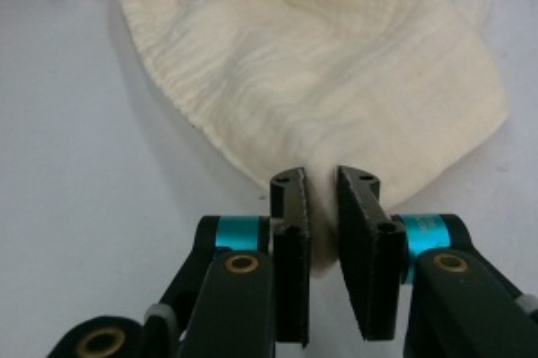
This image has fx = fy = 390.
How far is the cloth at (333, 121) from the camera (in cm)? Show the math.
True size ≈ 11.9 cm
Opposite edges: (189, 121), (502, 121)
Size in pixels = 502 - 189 = 313 px
Depth = focal length * true size / size in pixels = 390 * 11.9 / 313 = 14.8 cm
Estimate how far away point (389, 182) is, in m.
0.117
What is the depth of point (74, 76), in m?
0.201
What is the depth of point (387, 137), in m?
0.124
